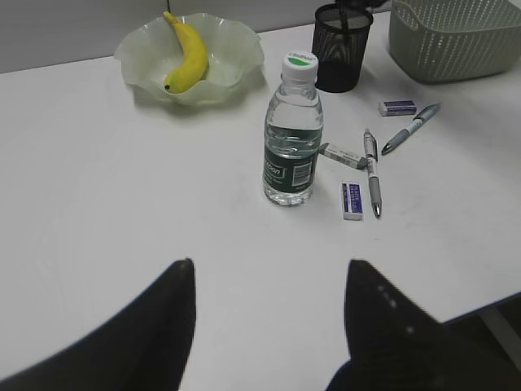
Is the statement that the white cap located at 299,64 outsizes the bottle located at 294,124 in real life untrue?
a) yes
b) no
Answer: a
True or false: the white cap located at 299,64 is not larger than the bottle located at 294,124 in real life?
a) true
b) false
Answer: a
